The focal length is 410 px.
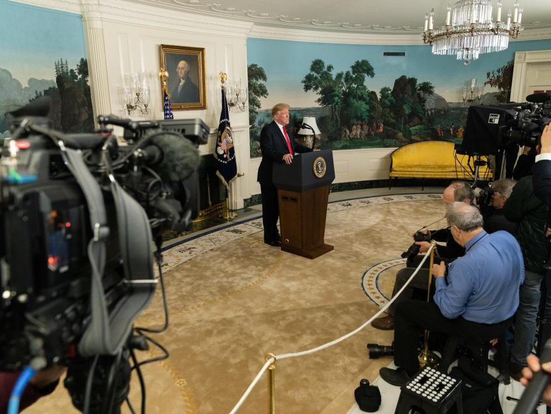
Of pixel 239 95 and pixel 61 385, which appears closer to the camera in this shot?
pixel 61 385

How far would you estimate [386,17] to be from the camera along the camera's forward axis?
25.1 feet

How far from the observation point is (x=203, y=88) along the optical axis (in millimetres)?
6824

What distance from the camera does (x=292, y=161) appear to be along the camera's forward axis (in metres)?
5.10

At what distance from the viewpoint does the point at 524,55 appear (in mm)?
8907

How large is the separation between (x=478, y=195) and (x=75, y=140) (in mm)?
3693

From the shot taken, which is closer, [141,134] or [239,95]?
[141,134]

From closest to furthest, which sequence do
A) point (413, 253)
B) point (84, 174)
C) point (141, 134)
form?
1. point (84, 174)
2. point (141, 134)
3. point (413, 253)

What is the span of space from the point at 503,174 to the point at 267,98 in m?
4.90

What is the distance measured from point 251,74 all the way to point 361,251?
13.9ft

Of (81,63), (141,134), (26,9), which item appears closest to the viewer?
(141,134)

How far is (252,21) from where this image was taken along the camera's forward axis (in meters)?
7.33

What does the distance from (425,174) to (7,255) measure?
948 centimetres

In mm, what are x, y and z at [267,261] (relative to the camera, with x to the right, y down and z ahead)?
(-101, 698, 5335)

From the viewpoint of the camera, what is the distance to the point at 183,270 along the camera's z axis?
504 cm

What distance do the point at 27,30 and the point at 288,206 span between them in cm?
351

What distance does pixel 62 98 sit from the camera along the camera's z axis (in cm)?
486

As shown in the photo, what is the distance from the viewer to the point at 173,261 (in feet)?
17.4

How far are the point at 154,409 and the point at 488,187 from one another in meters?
3.67

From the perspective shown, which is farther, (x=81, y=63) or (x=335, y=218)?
(x=335, y=218)

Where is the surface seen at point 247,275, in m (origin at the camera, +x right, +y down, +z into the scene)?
(-0.34, 0.82, 4.88)

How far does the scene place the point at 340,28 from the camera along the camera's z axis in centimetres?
860

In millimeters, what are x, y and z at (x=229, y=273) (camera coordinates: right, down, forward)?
(-553, 798, 4963)
